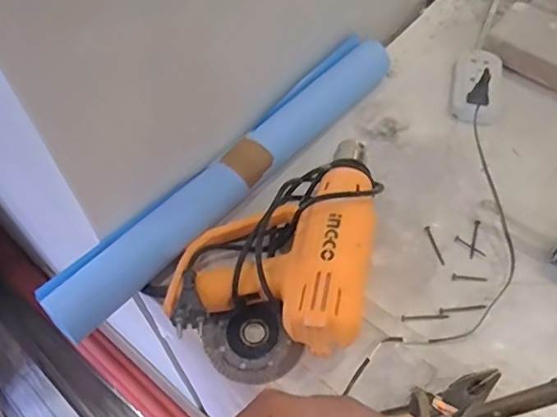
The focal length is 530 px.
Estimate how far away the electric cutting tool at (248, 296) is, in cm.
53.1
